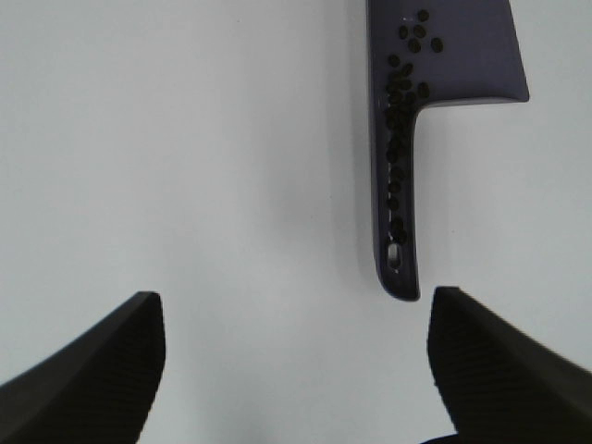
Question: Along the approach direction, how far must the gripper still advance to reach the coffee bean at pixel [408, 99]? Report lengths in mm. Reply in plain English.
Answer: The forward distance from the fingertips along the tool axis to the coffee bean at pixel [408, 99] is 238 mm.

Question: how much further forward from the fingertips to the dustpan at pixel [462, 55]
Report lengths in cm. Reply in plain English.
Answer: Only counting the approach direction, the dustpan at pixel [462, 55] is forward of the fingertip plane by 25.5 cm.

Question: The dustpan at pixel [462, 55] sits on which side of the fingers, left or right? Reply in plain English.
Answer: To reach the dustpan at pixel [462, 55], the hand has to go right.

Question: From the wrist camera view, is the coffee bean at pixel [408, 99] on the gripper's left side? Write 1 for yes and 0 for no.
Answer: 0

